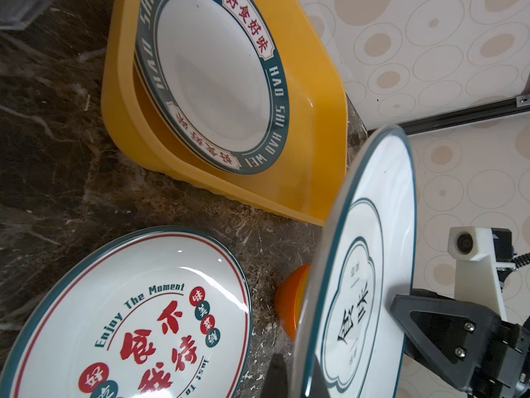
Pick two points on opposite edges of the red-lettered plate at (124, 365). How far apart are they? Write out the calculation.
Real span ≈ 19.2 cm
Opposite edges: (18, 337), (249, 336)
Span in the image = √((249 − 18)² + (337 − 336)²) = 231 px
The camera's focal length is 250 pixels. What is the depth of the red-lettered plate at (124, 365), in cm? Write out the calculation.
Distance = focal length × real span ÷ span in the image = 250 × 19.2 ÷ 231 = 20.8 cm
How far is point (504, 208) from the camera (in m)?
0.660
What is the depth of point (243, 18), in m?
0.292
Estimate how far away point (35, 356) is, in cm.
14.4
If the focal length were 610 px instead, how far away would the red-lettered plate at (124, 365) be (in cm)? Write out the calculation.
Distance = focal length × real span ÷ span in the image = 610 × 19.2 ÷ 231 = 50.7 cm
